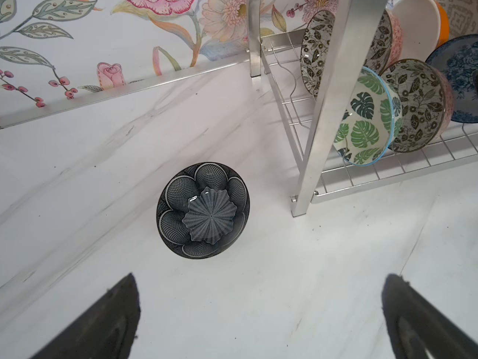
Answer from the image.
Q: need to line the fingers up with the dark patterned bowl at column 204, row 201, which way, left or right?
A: Left
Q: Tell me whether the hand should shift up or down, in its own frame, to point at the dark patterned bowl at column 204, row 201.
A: Down
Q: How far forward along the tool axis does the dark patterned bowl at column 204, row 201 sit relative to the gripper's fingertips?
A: 21.9 cm
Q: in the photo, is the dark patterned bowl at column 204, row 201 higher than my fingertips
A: Yes
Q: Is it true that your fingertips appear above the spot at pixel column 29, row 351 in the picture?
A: Yes
